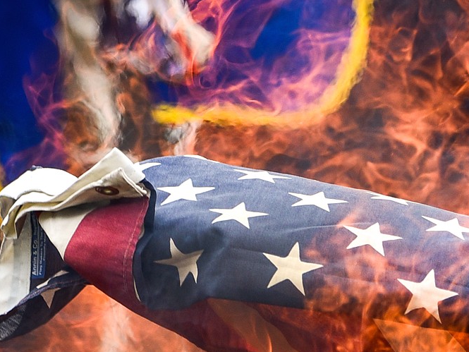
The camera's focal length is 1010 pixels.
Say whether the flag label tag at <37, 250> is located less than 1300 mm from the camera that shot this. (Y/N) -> Y
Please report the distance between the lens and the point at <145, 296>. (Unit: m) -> approximately 0.838 m
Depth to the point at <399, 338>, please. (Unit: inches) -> approximately 35.2 in
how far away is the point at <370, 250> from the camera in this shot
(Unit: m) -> approximately 0.830 m
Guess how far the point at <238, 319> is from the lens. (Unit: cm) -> approximately 87.2 cm
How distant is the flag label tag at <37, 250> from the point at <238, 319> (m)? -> approximately 0.190 m
